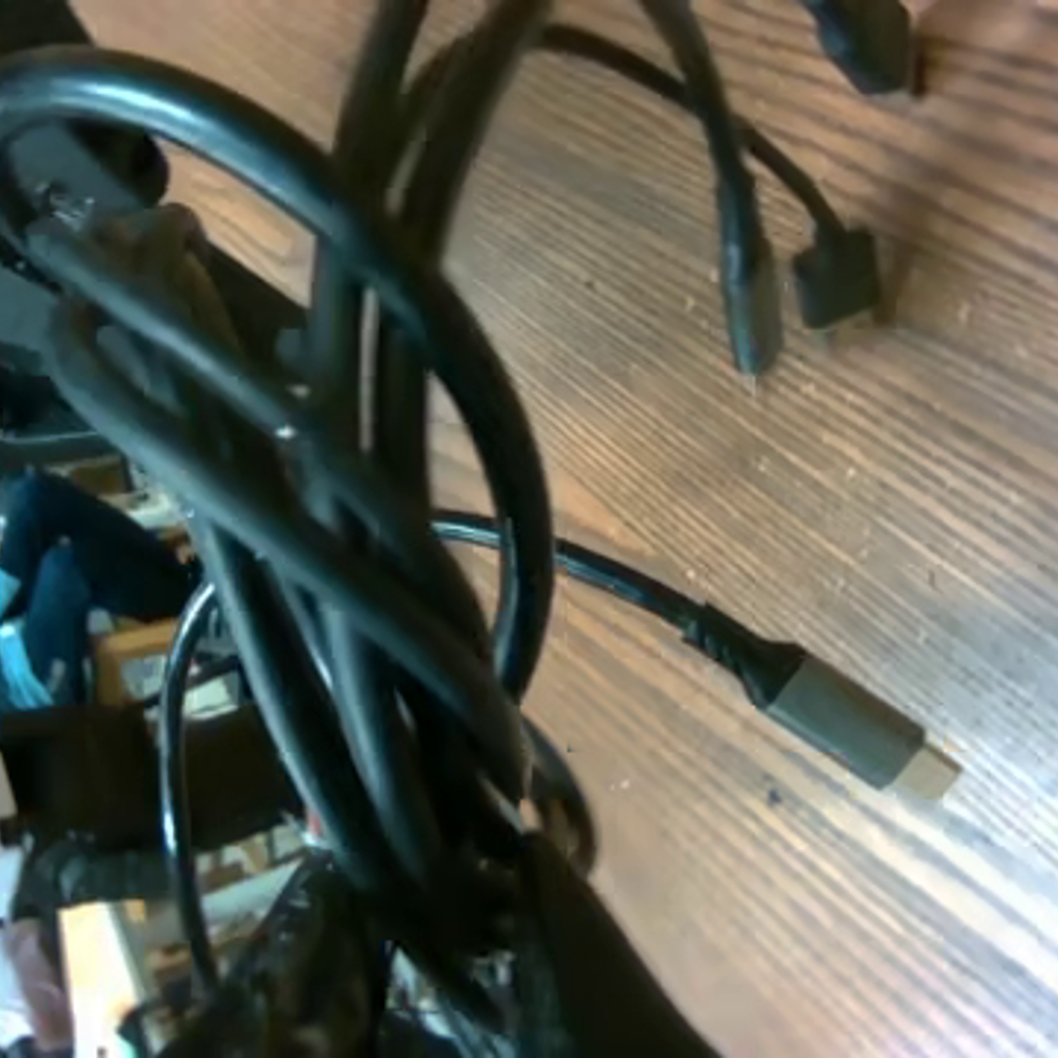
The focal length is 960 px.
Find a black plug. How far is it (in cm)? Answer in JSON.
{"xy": [868, 54], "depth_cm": 18.2}
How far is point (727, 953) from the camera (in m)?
0.281
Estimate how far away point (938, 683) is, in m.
0.207
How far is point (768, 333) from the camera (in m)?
0.224
